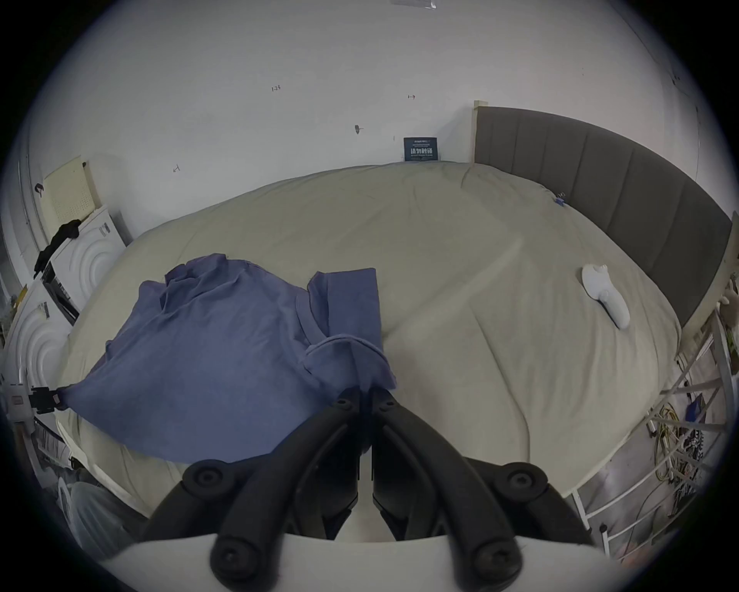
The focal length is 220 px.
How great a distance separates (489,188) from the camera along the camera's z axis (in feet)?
1.785

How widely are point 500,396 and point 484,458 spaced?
0.212 ft

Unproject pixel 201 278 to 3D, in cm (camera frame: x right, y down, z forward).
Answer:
(-28.6, -3.1, 30.0)

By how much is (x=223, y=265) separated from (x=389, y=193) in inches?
17.63

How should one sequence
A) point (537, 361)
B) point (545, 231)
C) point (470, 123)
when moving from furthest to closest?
point (470, 123) > point (545, 231) > point (537, 361)

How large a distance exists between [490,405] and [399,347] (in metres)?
0.115

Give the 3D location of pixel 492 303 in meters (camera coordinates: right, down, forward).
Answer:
(0.163, 0.010, 0.261)

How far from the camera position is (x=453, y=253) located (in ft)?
1.112

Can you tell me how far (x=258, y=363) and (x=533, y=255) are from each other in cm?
45.4

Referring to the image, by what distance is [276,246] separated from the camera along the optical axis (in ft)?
1.336

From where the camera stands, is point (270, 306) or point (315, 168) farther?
point (315, 168)

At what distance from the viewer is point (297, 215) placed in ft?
1.676

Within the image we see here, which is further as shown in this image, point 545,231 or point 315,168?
point 315,168

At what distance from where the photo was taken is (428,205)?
0.478 metres

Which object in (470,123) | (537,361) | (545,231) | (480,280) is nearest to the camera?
(537,361)

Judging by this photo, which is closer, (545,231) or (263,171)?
(545,231)

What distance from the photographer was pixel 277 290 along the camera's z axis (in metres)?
0.270

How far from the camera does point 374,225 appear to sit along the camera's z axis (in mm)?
427

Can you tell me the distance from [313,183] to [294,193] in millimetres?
103

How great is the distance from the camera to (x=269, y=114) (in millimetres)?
698

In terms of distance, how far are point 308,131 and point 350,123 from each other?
0.199 metres

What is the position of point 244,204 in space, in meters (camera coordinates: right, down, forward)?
(-0.463, -0.341, 0.680)

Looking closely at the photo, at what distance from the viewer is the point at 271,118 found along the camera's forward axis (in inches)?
28.14
